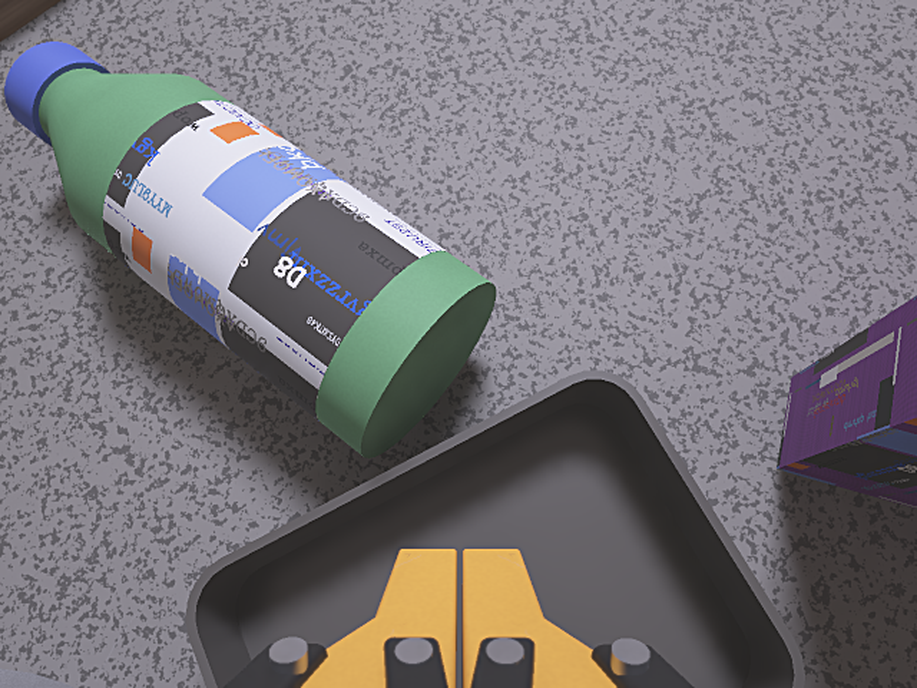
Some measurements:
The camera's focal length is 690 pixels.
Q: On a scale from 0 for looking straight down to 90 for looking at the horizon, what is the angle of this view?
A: 19 deg.
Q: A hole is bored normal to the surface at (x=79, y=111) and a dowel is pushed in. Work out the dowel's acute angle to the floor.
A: 61 deg.
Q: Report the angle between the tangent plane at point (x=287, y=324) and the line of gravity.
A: 55 deg.
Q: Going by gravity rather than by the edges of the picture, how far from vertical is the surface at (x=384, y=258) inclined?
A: 68 deg.
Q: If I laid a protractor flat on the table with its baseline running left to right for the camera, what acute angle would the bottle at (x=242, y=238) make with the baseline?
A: 38 deg.
